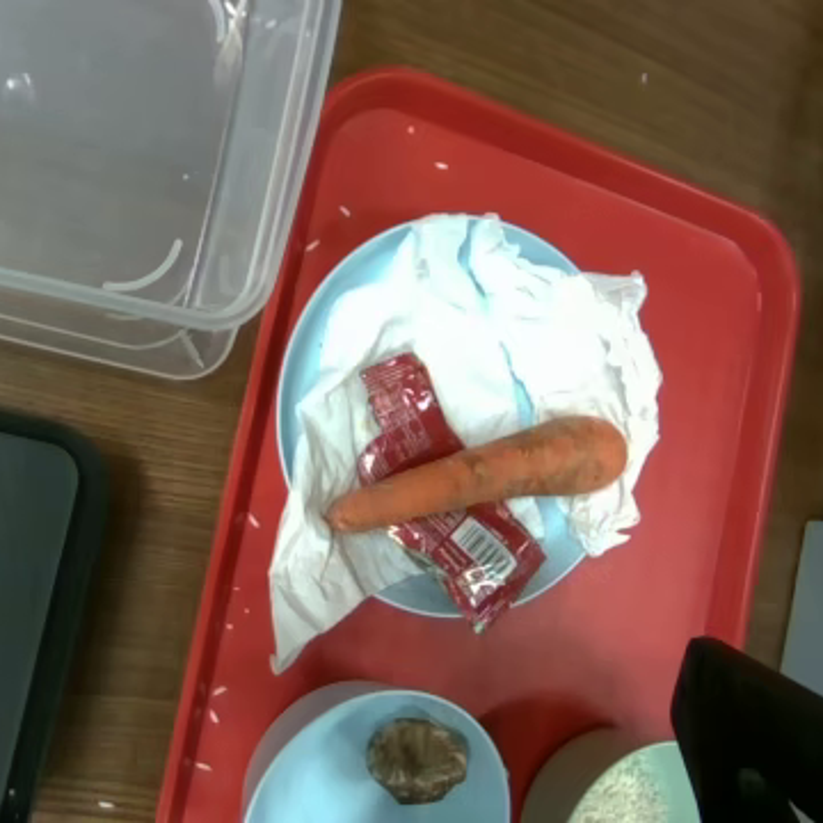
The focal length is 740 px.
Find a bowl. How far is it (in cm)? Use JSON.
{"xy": [307, 778], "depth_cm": 33.2}
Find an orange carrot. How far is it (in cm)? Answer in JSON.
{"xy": [561, 458], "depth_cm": 33.4}
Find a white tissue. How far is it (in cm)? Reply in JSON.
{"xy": [490, 316], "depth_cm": 35.4}
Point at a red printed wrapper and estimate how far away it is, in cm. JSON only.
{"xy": [481, 549], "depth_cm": 34.2}
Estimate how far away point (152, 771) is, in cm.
31.7
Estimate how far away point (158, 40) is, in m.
0.31
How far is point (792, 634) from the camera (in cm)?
43.1
